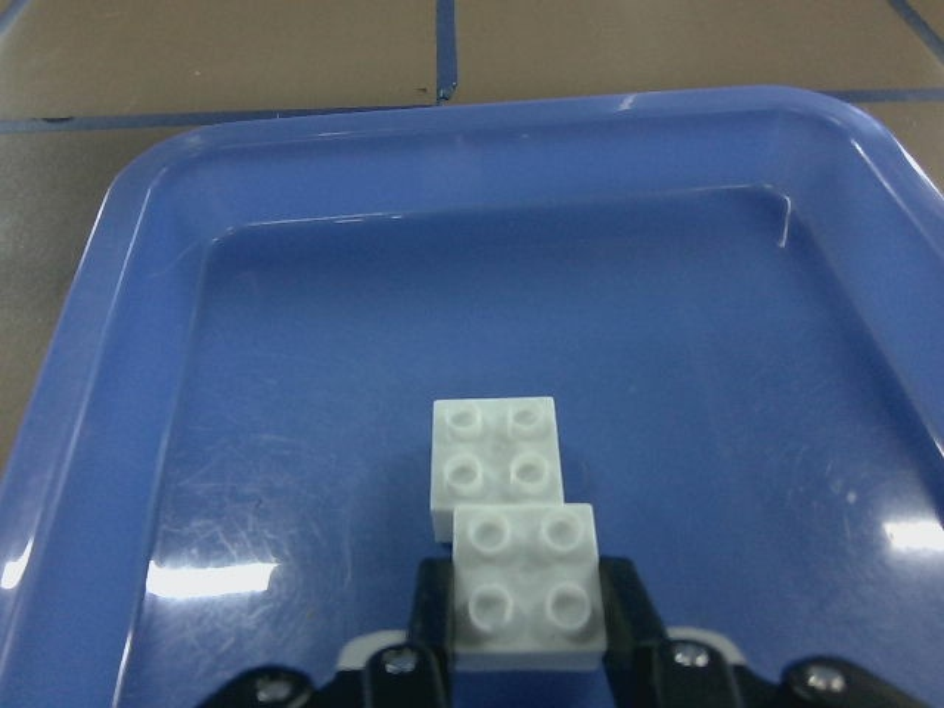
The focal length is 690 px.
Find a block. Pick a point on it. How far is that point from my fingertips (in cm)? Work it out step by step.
Where the fingertips would meet: at (525, 601), depth: about 16.0 cm
Block: at (496, 456), depth: about 17.1 cm
Ahead = object depth - fingertip depth = 17.1 - 16.0 = 1.1 cm
Right of the fingertips: about -0.6 cm
Down from the fingertips: about -3.2 cm
Distance = sqrt(ahead^2 + right^2 + down^2) = sqrt(1.1^2 + (-0.6)^2 + (-3.2)^2) = 3.4 cm
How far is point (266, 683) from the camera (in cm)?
10.4
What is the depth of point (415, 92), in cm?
31.6
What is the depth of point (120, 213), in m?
0.220
